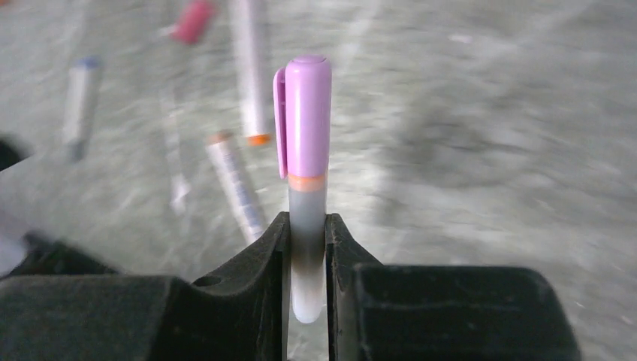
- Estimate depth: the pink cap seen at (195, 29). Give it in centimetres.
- 21.9 centimetres.
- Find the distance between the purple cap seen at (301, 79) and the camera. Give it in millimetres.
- 101 millimetres.
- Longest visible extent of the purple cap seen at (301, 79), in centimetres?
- 4.0 centimetres.
